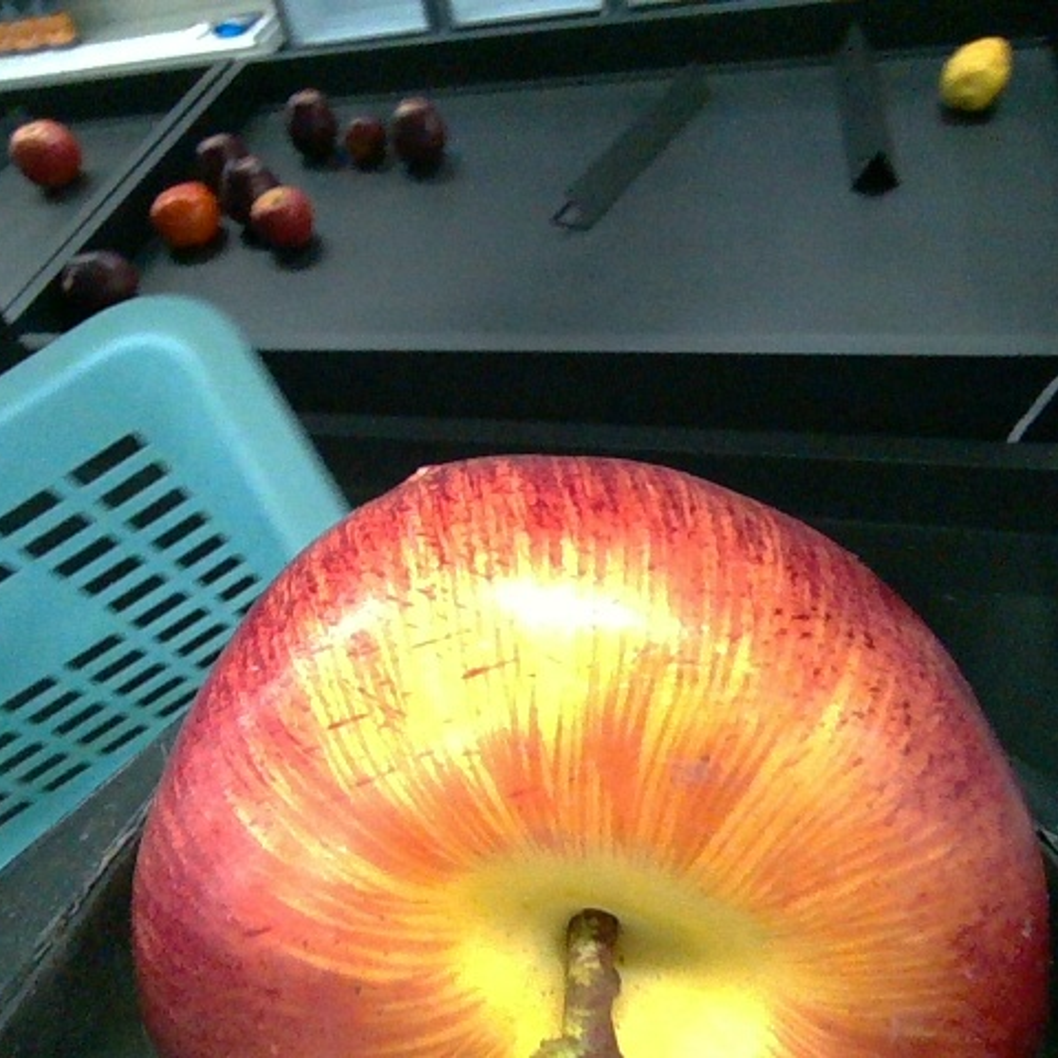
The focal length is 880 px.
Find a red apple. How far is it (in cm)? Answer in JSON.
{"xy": [594, 774], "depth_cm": 5.8}
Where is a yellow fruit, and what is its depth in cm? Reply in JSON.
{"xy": [977, 71], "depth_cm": 97.7}
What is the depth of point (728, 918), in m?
0.061
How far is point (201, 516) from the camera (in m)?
0.321
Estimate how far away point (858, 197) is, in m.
0.942
